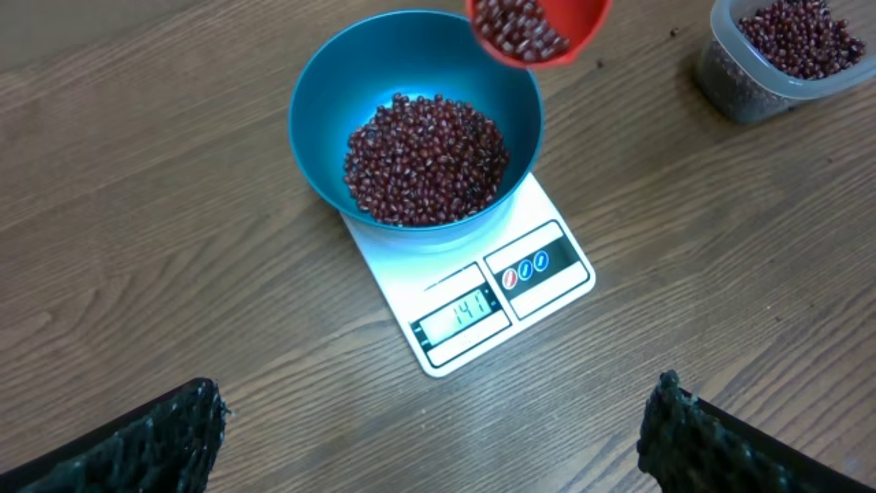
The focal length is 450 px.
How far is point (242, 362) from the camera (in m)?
0.340
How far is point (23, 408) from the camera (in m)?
0.328
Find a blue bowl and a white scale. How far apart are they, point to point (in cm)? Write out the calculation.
Blue bowl: pixel (408, 52), depth ~ 34.1 cm
White scale: pixel (475, 282), depth ~ 34.1 cm
Gap in the image plane ~ 18.4 cm
Depth gap = 34.1 - 34.1 = 0.0 cm
Distance = sqrt(gap in the image plane**2 + depth gap**2) = sqrt(18.4**2 + 0.0**2) = 18.4 cm
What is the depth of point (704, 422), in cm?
7.5
